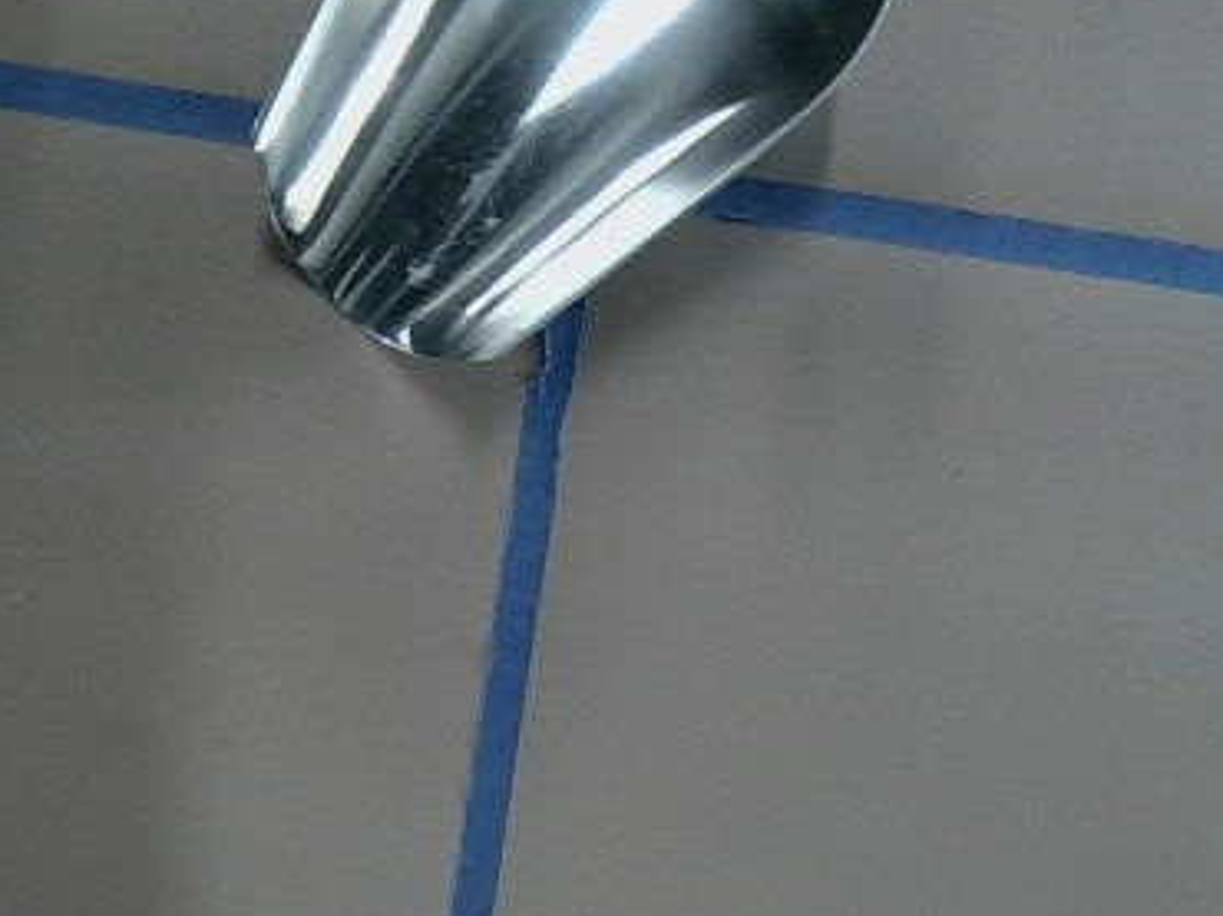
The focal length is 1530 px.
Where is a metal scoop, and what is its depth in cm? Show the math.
Pixel: (556, 38)
Edge pixels: (272, 104), (814, 104)
Span in the image = 814 - 272 = 542 px
True span ≈ 11.2 cm
Depth = focal length × true span / span in the image = 1530 × 11.2 / 542 = 31.6 cm
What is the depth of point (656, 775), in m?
0.355
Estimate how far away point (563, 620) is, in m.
0.351
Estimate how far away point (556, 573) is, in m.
0.350
